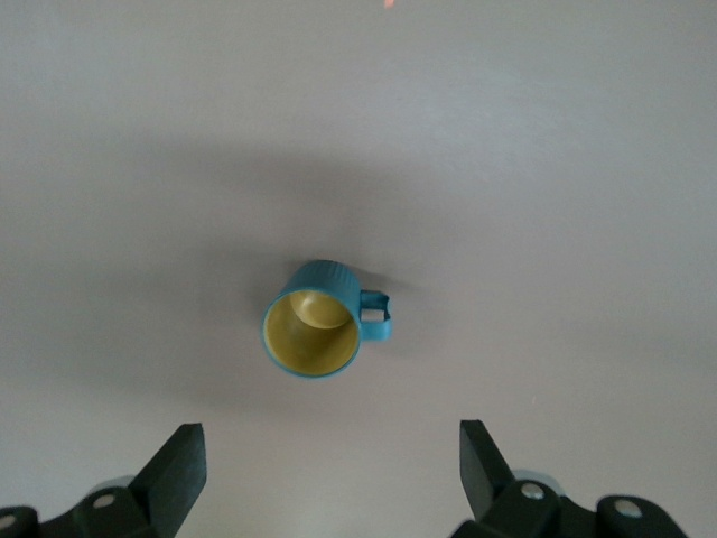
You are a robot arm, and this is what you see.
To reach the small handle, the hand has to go right.
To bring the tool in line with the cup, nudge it left.
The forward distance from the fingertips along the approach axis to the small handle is 20.5 cm.
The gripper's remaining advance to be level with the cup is 28.2 cm.
